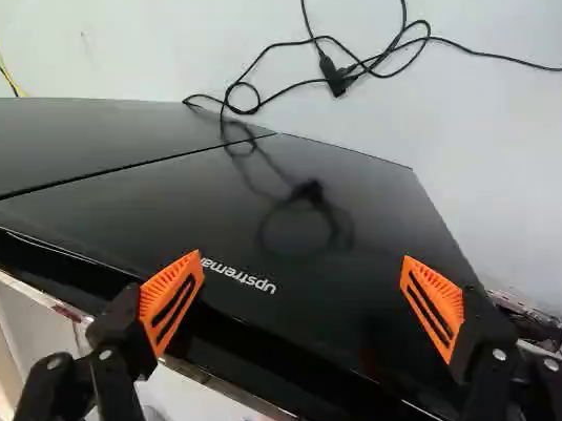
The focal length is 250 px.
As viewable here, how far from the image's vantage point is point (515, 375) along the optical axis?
9.2 cm

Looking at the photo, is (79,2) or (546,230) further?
(79,2)

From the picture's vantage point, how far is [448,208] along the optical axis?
806 mm

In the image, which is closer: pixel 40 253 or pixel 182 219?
pixel 40 253

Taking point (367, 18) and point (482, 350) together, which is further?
point (367, 18)

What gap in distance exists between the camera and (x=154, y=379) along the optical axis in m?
1.796

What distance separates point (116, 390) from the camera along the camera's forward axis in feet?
0.317

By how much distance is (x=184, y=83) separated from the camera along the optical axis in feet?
3.201

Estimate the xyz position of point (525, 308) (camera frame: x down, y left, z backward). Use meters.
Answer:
(0.325, -0.812, -0.759)

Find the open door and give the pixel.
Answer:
(302, 208)

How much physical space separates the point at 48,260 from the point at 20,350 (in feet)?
0.782

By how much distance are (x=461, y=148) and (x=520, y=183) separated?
21.0cm

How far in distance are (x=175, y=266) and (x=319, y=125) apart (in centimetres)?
79.3

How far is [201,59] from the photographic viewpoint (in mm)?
922

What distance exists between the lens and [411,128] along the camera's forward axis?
30.15 inches

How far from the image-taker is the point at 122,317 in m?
0.120

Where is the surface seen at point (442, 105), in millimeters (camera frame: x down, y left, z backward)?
(-318, -490, -716)

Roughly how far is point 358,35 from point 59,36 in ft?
4.098
